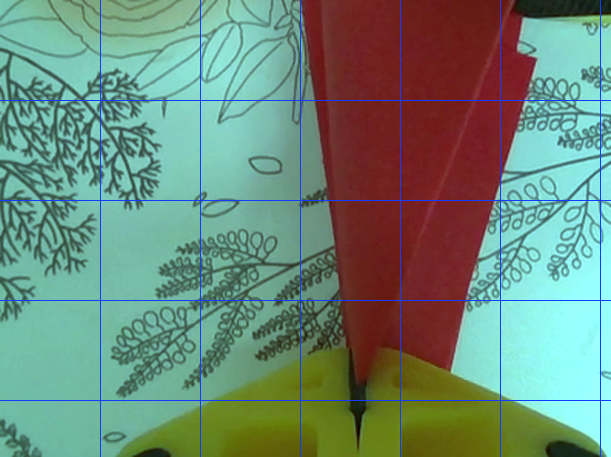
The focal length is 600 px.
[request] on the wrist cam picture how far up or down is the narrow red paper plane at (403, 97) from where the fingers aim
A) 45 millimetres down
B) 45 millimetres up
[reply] B
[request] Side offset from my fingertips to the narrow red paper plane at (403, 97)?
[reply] 6 millimetres to the right
